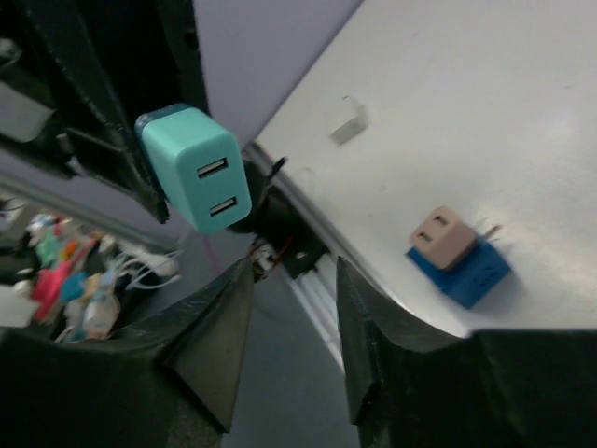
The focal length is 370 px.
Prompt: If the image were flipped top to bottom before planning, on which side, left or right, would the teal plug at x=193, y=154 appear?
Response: left

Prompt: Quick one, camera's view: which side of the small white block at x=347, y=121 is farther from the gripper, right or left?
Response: right

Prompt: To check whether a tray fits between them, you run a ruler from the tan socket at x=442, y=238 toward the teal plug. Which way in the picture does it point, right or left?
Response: left

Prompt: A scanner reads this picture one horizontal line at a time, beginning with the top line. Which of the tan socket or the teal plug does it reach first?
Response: the teal plug

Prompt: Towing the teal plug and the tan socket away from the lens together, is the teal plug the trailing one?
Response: yes

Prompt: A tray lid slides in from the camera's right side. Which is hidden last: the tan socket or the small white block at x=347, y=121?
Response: the small white block

